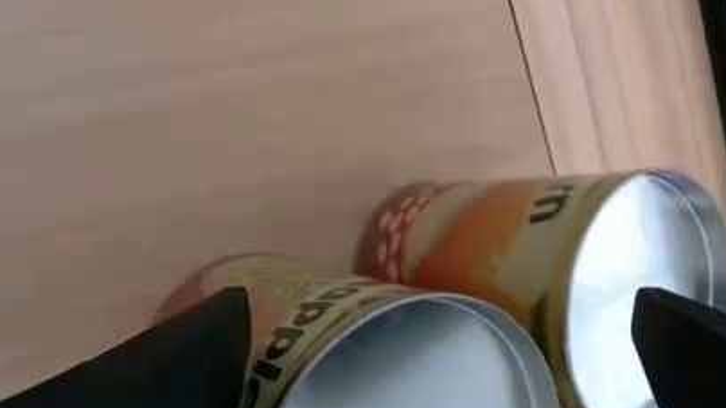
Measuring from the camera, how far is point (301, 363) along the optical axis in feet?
0.317

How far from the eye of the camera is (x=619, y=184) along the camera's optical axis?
5.19 inches

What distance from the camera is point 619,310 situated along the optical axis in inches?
5.20

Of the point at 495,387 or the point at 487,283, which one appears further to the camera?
the point at 487,283

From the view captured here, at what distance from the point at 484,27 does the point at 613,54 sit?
0.150 metres

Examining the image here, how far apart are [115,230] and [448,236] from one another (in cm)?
9.6

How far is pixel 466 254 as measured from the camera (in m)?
0.157

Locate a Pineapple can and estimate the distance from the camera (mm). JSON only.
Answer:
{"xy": [401, 403], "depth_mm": 111}

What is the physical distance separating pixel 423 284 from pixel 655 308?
0.271 ft

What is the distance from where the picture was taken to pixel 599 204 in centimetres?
13.0

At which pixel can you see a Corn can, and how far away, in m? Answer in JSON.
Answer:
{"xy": [581, 313], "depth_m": 0.127}

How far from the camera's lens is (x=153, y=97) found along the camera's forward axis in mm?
176

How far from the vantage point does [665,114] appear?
37.2cm

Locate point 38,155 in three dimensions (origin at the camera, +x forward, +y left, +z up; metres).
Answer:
(0.162, 0.087, 0.013)

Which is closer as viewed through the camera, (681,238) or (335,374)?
(335,374)

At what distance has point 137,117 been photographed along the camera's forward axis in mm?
174

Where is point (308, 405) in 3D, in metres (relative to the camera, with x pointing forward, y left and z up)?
(0.101, 0.009, -0.035)

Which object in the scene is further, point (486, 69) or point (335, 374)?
point (486, 69)

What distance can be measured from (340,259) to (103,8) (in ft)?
0.348
